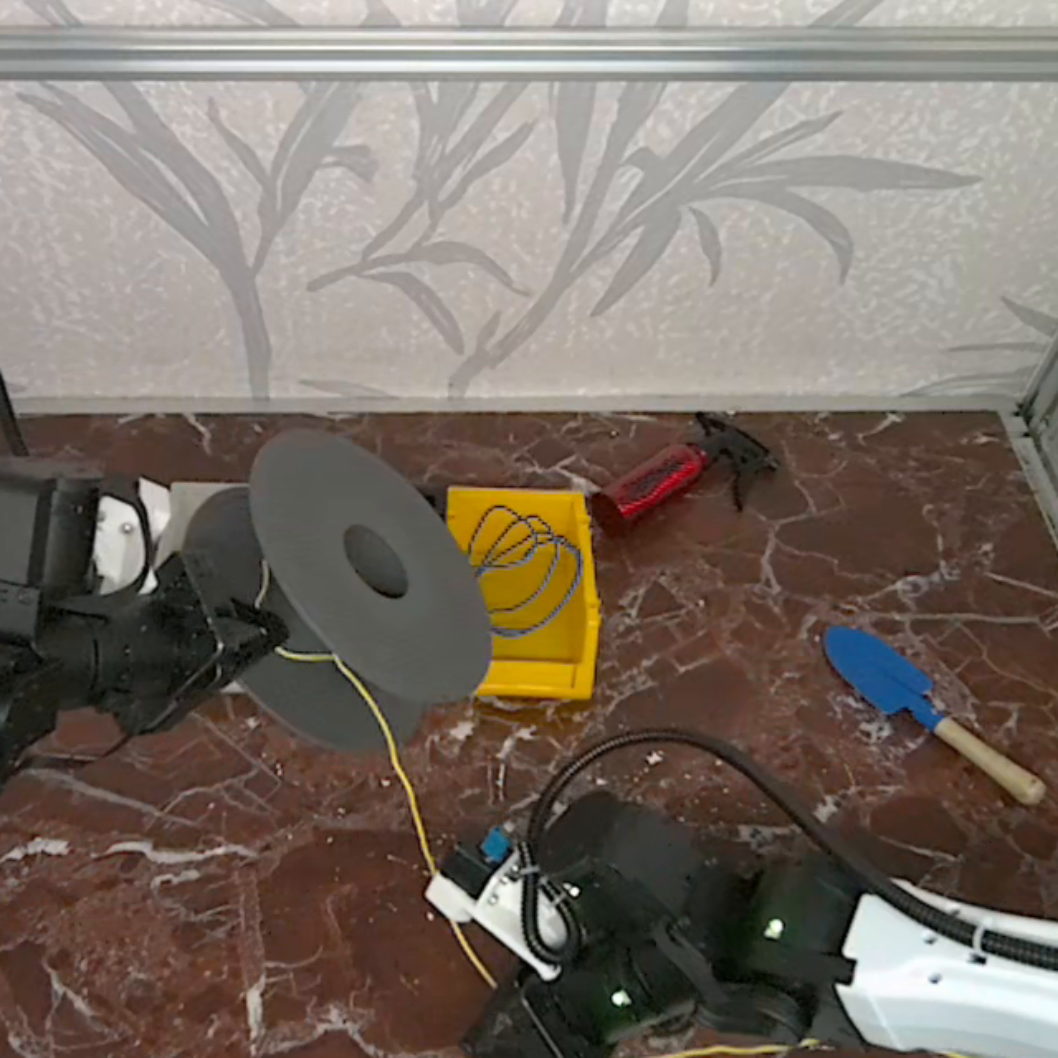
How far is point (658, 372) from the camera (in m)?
1.259
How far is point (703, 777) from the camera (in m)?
0.979
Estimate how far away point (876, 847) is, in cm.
94.1
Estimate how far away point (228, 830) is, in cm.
95.0
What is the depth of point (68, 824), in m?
0.950
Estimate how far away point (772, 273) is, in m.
1.170
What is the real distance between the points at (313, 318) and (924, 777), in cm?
68.9
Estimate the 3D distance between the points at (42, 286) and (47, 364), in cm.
9.9
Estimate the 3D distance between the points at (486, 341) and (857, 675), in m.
0.474
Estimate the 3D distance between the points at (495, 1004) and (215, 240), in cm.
71.8
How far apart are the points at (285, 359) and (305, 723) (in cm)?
59.2
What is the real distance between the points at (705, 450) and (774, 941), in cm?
64.4
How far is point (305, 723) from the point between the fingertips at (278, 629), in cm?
6.2
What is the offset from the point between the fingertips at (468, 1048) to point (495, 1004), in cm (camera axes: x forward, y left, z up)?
-4.2, -1.4, 4.5
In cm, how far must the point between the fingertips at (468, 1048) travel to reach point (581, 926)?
10.8
